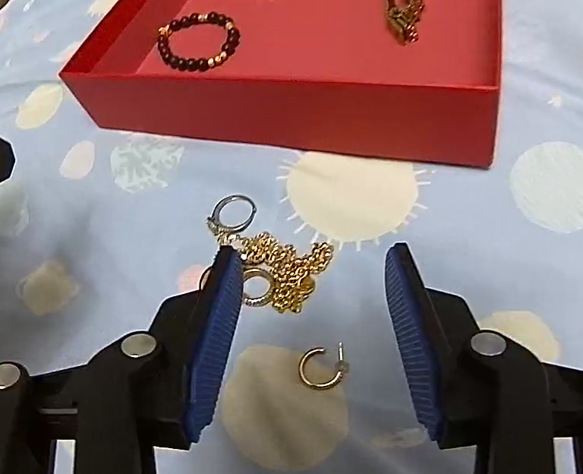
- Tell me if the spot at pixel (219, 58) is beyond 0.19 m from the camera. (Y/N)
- Y.
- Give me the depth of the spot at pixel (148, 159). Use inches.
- 10.0 in.
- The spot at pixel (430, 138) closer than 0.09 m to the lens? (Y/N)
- N.
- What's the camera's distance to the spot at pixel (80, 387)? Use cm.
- 7.1 cm.
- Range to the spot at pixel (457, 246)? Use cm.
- 18.8 cm.
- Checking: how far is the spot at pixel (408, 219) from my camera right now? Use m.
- 0.199 m.
